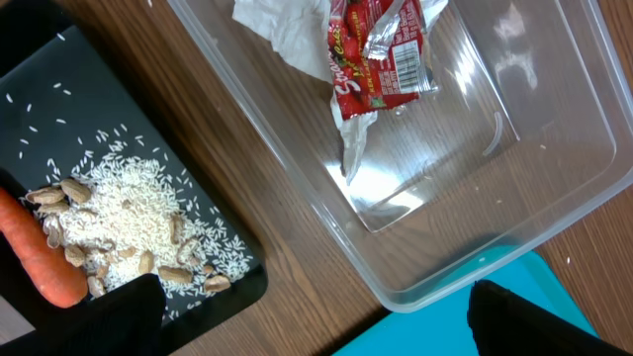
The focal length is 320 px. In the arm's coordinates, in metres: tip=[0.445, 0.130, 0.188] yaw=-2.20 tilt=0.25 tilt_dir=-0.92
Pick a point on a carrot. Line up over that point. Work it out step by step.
Carrot: at (36, 267)
Going straight down, the gripper lands at: (305, 199)
Gap right in the image ~ -0.220 m
Gap up in the image ~ -0.076 m
Image right, in the arm's axes = (cos(yaw), sin(yaw)) = (cos(-2.20), sin(-2.20)) = (-0.589, -0.808)
Image up, in the arm's axes = (-sin(yaw), cos(yaw)) = (0.808, -0.589)
Move = gap right * image right + gap up * image up = -0.220 * (-0.589, -0.808) + (-0.076) * (0.808, -0.589) = (0.068, 0.223) m
Goal = tip + move = (0.445, 0.130) + (0.068, 0.223) = (0.513, 0.353) m
Length of the move = sqrt(0.068**2 + 0.223**2) = 0.233 m
Lined up before the move (within 0.02 m)? 0.233 >= 0.02, so no
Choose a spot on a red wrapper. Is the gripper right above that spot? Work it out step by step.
Red wrapper: at (381, 49)
Going straight down, the gripper lands at: (305, 199)
Gap right in the image ~ 0.051 m
Gap up in the image ~ 0.091 m
Image right, in the arm's axes = (cos(yaw), sin(yaw)) = (cos(-2.20), sin(-2.20)) = (-0.589, -0.808)
Image up, in the arm's axes = (-sin(yaw), cos(yaw)) = (0.808, -0.589)
Move = gap right * image right + gap up * image up = 0.051 * (-0.589, -0.808) + 0.091 * (0.808, -0.589) = (0.043, -0.095) m
Goal = tip + move = (0.445, 0.130) + (0.043, -0.095) = (0.488, 0.035) m
Length of the move = sqrt(0.043**2 + (-0.095)**2) = 0.104 m
Lined up (within 0.02 m)? 0.104 >= 0.02, so no
